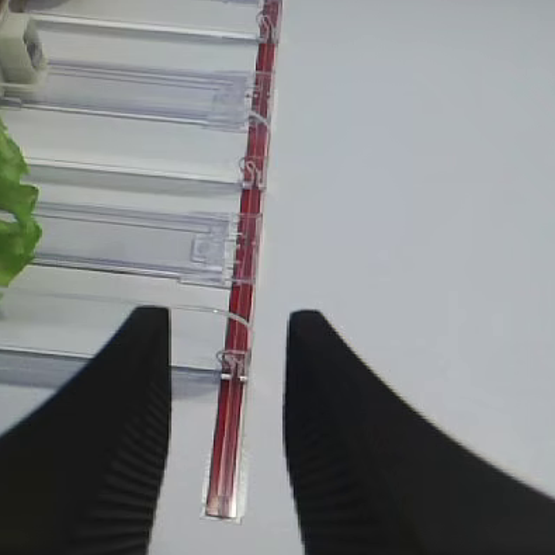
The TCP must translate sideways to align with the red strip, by 1.1 cm to the right.
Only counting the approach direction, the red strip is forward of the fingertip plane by 21.2 cm.
